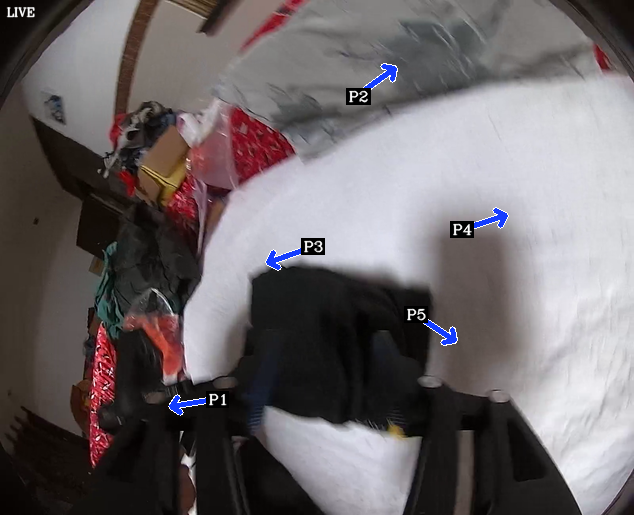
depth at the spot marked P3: 38.9 centimetres
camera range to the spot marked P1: 6.5 centimetres
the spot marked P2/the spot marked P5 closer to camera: The spot marked P5
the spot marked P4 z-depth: 15.8 centimetres
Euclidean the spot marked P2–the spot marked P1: 41.0 centimetres
